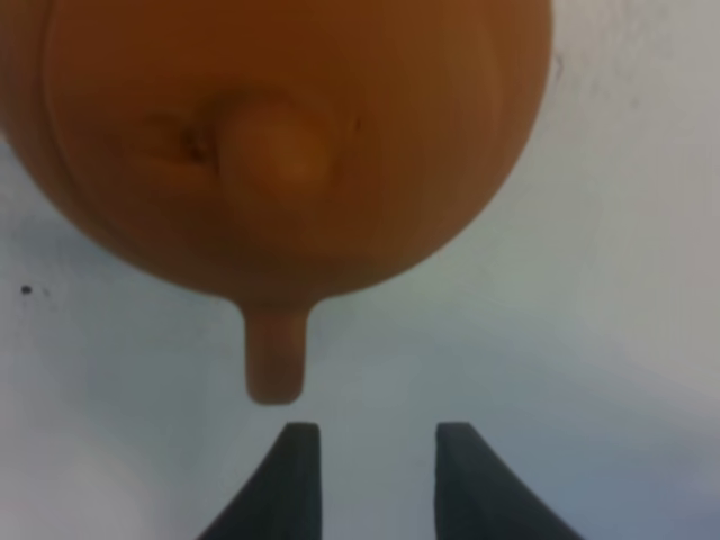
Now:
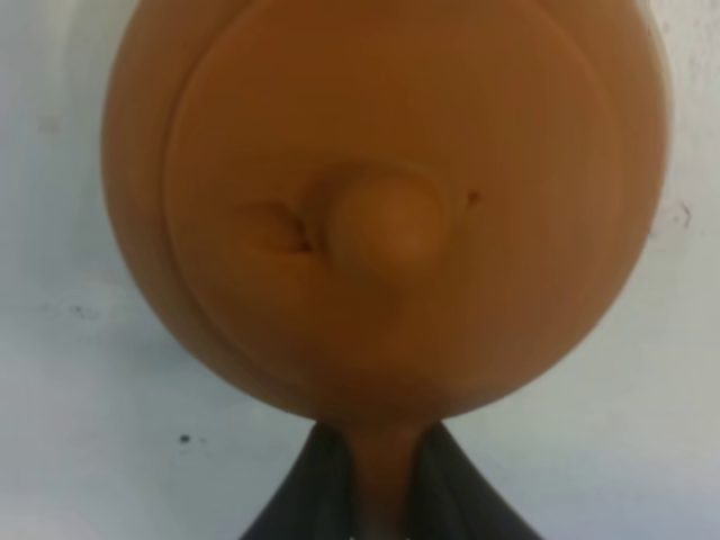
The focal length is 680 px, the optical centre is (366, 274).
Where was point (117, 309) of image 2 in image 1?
out of view
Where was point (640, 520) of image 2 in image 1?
[500, 378]
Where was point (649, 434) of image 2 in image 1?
[511, 295]
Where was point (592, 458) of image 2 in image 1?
[455, 318]
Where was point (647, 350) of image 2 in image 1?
[512, 209]
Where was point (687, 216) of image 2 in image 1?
[558, 65]
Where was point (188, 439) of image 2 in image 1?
[30, 290]
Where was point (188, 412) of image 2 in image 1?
[26, 265]
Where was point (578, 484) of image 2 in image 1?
[442, 343]
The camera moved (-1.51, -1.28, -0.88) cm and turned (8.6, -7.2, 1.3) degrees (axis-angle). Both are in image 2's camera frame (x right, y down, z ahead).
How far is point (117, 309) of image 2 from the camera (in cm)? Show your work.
Same point in image 1: out of view, so can't triangulate
Estimated depth: about 19.0 cm
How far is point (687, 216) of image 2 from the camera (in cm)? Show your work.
Same point in image 1: (558, 65)
Lens distortion: small
Corrected for the turn = (558, 65) rotated by (-8.6, 7.2, -1.3) degrees = (642, 161)
Disparity in y = 161 - 216 = -55 px
Pixels from centre = 161 - 274 = -113 px
Depth = (focal length * move down - pixels from centre * move ahead) / disparity = (680 * (-1.28) - (-113) * (-0.88)) / (-55) = (-870.4 - 99.44) / (-55) = -969.84 / (-55) = 17.6 cm
